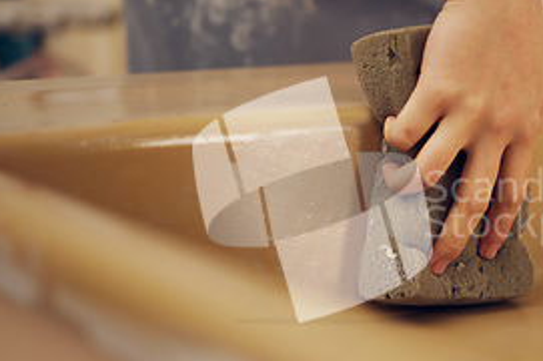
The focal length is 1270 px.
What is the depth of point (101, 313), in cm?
43.0
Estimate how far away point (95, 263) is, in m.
0.439
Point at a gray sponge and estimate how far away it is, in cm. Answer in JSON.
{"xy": [467, 269], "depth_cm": 71.3}
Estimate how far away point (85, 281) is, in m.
0.436
